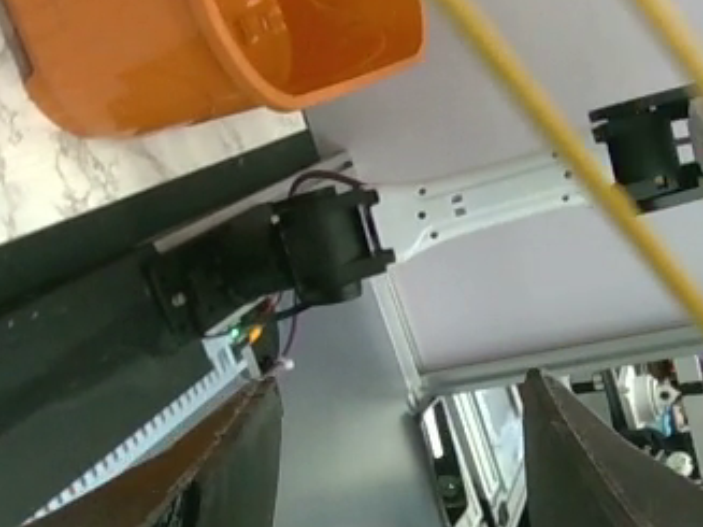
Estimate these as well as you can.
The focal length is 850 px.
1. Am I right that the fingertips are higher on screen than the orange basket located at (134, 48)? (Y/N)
N.
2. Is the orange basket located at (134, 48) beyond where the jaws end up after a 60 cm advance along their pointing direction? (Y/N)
N.
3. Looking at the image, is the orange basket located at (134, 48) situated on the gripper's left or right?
Left, I think.
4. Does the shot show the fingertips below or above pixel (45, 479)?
The fingertips appear above pixel (45, 479) in the shot.
